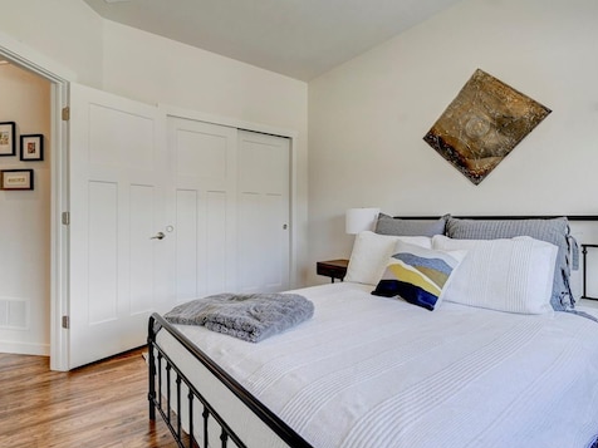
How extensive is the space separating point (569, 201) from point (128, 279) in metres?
3.07

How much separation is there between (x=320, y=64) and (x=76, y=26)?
2208mm

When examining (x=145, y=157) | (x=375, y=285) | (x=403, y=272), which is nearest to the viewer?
(x=403, y=272)

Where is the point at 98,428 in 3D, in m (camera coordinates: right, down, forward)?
(-1.03, 1.05, 1.73)

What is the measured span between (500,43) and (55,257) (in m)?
3.44

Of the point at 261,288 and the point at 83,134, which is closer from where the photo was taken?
the point at 83,134

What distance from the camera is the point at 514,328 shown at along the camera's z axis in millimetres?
1525

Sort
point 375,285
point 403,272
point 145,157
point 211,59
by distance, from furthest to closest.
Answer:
point 211,59, point 145,157, point 375,285, point 403,272

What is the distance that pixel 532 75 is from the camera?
7.71ft

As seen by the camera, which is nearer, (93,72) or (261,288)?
(93,72)

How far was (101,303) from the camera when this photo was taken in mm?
2540

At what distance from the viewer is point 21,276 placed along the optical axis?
2.69 meters

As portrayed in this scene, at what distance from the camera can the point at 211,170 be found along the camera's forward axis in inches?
136

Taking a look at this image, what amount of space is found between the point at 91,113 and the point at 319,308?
2147 millimetres

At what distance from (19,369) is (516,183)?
3.67 m

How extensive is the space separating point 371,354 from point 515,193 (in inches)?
72.9

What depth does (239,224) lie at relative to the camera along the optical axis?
3715 mm

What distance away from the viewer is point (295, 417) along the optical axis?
868mm

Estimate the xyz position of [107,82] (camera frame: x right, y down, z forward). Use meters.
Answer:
(-1.55, -1.15, 2.77)

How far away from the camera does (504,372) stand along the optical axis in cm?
108

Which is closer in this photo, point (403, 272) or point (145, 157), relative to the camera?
point (403, 272)

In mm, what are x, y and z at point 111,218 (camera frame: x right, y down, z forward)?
(-1434, -37, 2602)

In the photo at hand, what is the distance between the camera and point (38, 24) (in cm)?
218
